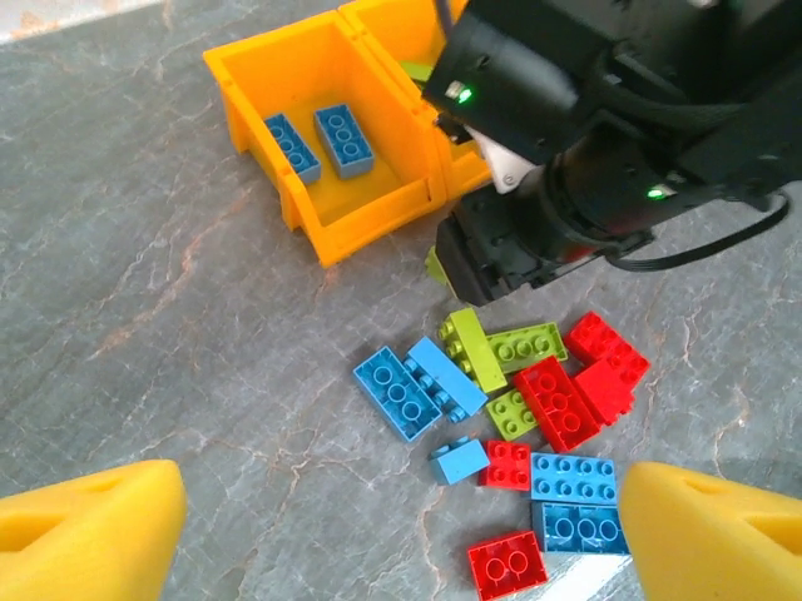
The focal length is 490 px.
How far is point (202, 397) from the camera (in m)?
0.352
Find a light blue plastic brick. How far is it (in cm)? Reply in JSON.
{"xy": [343, 140], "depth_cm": 42.3}
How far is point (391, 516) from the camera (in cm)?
34.0
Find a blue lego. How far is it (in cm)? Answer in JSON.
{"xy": [458, 460], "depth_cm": 33.0}
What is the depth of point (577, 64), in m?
0.173
